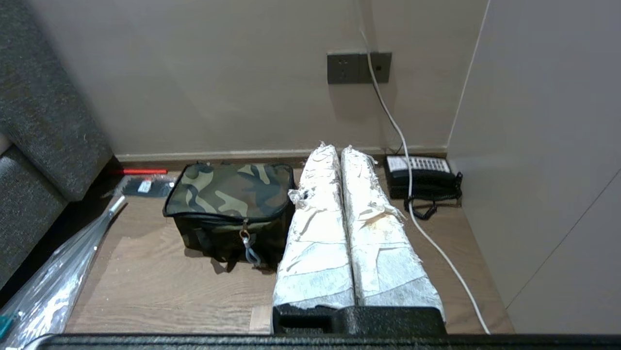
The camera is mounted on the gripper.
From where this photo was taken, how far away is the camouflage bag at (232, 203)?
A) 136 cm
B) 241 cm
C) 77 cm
C) 77 cm
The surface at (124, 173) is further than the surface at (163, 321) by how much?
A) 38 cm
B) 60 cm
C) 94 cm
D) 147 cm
A) 38 cm
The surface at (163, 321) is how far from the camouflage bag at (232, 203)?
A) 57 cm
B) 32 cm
B) 32 cm
